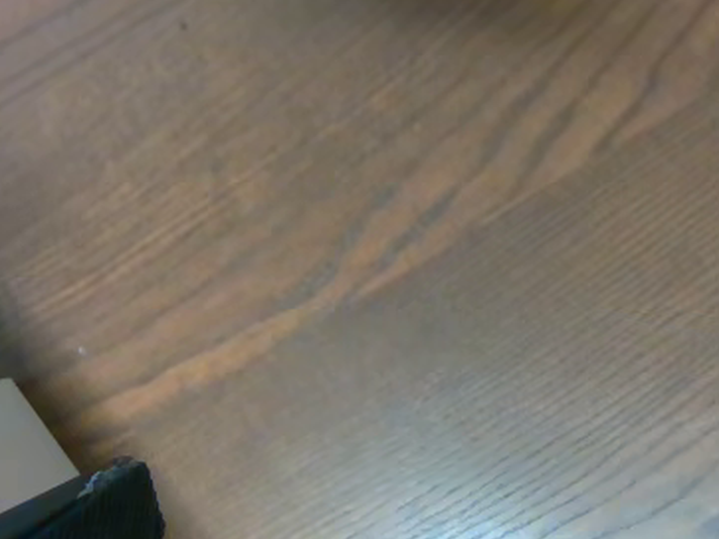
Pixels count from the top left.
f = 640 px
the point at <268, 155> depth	13.8 inches.
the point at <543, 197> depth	12.3 inches.
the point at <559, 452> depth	12.1 inches.
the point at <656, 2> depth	11.9 inches.
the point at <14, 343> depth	15.2 inches.
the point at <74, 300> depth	14.9 inches.
